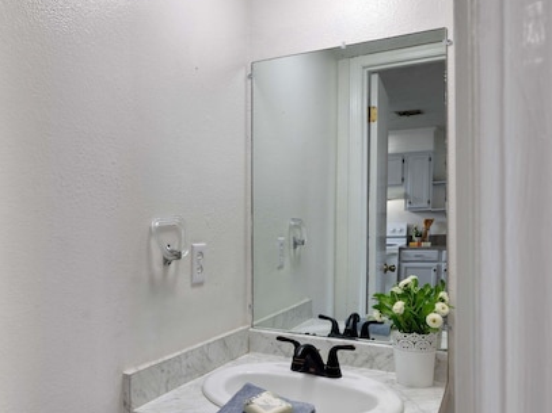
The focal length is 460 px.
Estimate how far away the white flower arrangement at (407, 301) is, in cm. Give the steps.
Edges: (372, 306), (451, 306)
Physical size ≈ 23.3 cm
Apparent size = 451 - 372 = 79 px
Distance from the camera = focal length × physical size / apparent size = 460 × 23.3 / 79 = 135.7 cm
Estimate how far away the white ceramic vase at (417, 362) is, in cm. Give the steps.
Edges: (414, 333), (414, 388)
Physical size ≈ 15.8 cm
Apparent size = 388 - 333 = 55 px
Distance from the camera = focal length × physical size / apparent size = 460 × 15.8 / 55 = 132.1 cm
